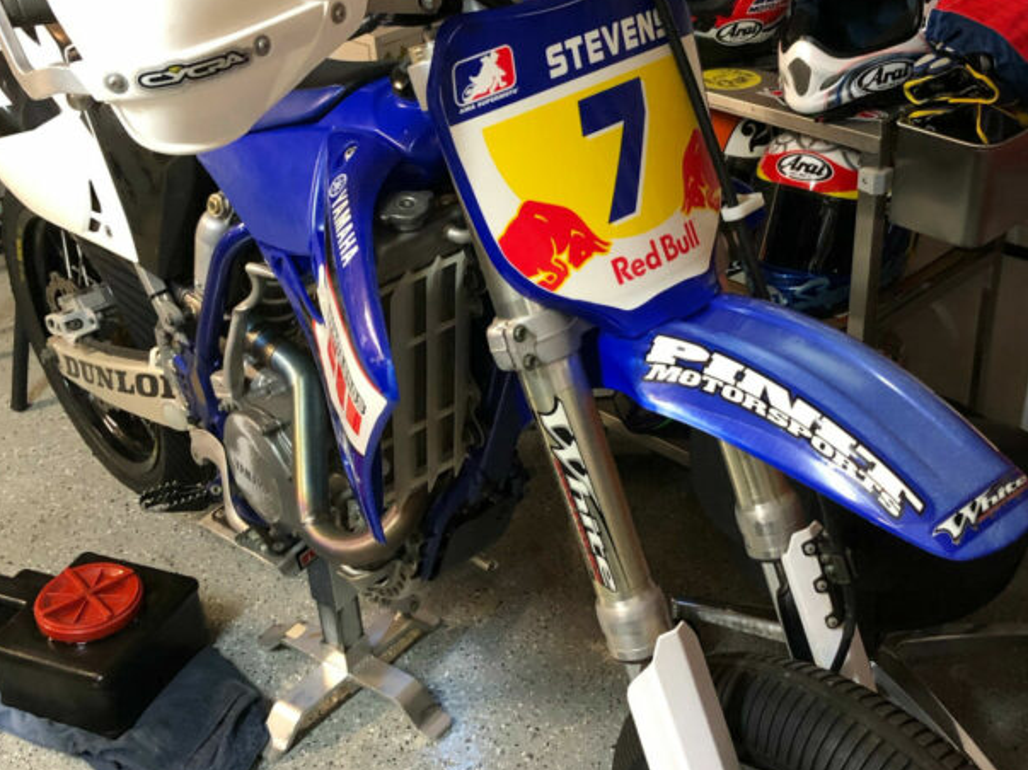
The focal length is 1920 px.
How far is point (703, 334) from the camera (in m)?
1.977
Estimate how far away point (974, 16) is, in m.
2.456
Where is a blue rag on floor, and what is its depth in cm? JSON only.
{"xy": [162, 738], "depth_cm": 258.6}
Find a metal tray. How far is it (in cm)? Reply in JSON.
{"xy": [998, 171], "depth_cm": 242.3}
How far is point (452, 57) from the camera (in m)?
1.884
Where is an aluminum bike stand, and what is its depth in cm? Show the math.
Pixel: (346, 663)
Edges: (263, 632), (450, 718)
Size in pixels = √((450 − 263)² + (718 − 632)²) = 206 px
True size ≈ 28.3 cm
Depth = focal length × true size / size in pixels = 1920 × 28.3 / 206 = 263.8 cm
